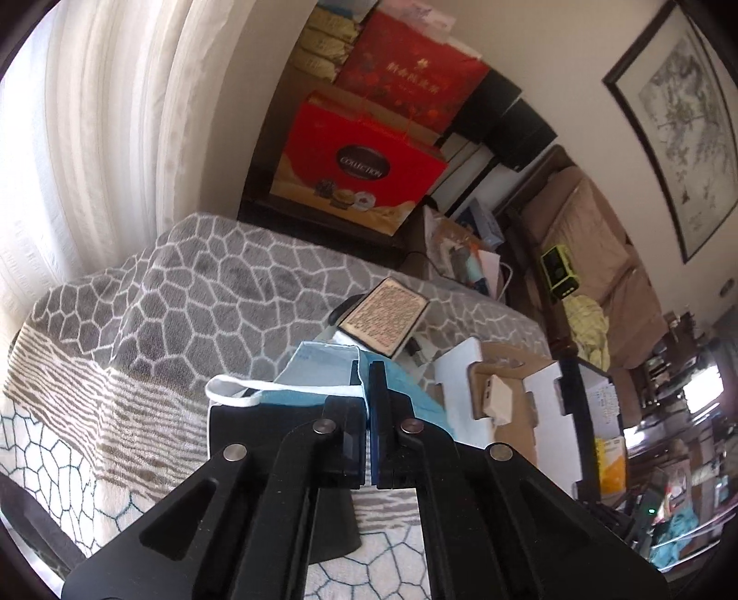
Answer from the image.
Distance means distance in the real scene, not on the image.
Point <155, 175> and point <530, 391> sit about 0.53 metres from each other.
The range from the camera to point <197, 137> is 0.20 metres.
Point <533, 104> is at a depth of 0.71 metres.
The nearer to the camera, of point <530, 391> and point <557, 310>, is point <530, 391>.
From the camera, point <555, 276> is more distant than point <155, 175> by 0.45 metres.
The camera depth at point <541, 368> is 0.33 metres.
